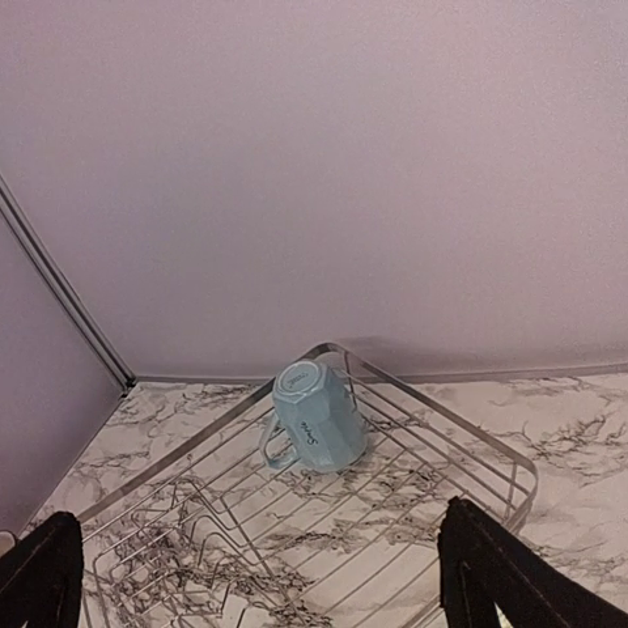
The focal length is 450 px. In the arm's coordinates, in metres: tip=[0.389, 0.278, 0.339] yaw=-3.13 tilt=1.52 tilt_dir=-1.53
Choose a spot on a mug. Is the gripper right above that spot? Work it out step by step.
Mug: at (318, 415)
Going straight down, the gripper lands: below the image
Gap right in the image: about -0.029 m
Gap up in the image: about 0.268 m
Image right, in the arm's axes = (cos(yaw), sin(yaw)) = (cos(-3.13), sin(-3.13)) = (-1.000, -0.012)
Image up, in the arm's axes = (-sin(yaw), cos(yaw)) = (0.012, -1.000)
Move = gap right * image right + gap up * image up = -0.029 * (-1.000, -0.012) + 0.268 * (0.012, -1.000) = (0.032, -0.268) m
Goal = tip + move = (0.389, 0.278) + (0.032, -0.268) = (0.421, 0.010) m
Length of the move = sqrt(0.032^2 + (-0.268)^2) = 0.270 m
Lined up (within 0.02 m)? 0.270 >= 0.02, so no
